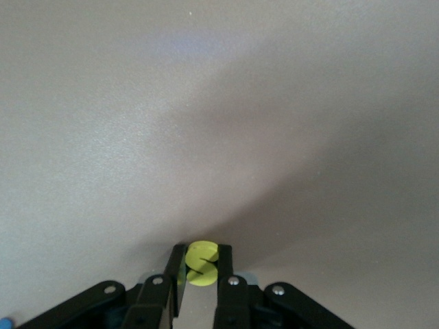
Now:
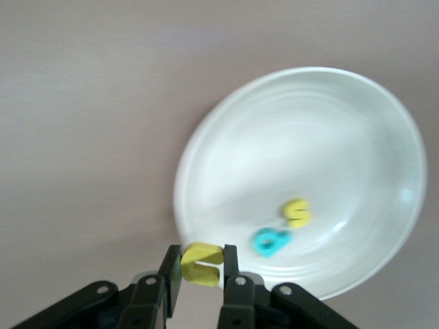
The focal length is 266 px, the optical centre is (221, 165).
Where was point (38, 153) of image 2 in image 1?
[310, 152]
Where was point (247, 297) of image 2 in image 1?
on the gripper
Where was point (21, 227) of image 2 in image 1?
[296, 264]
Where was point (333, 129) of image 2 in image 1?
out of view
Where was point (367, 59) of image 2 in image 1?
out of view
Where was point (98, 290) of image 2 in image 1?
on the gripper
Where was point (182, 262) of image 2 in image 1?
moved
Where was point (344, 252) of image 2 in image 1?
out of view
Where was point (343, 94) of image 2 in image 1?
out of view
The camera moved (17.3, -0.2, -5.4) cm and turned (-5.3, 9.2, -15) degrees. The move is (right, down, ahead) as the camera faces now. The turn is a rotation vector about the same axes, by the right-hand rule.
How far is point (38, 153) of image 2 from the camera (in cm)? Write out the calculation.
Same point in image 1: (310, 152)
Lens distortion: small
Corrected for the turn = (310, 152) rotated by (5.3, -9.2, 15) degrees = (269, 146)
Parallax in x = 269 − 38 = 231 px
Pixels from centre = 269 − 221 = 48 px
Depth = (focal length × move right − pixels from centre × move ahead) ÷ parallax = (266 × 17.3 − 48 × (-5.4)) ÷ 231 = (4601.8 − (-259.2)) ÷ 231 = 4861 ÷ 231 = 21.0 cm
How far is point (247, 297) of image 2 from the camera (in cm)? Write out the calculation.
Same point in image 1: it moves with the camera, so can't triangulate
Depth by eye ≈ 10.6 cm
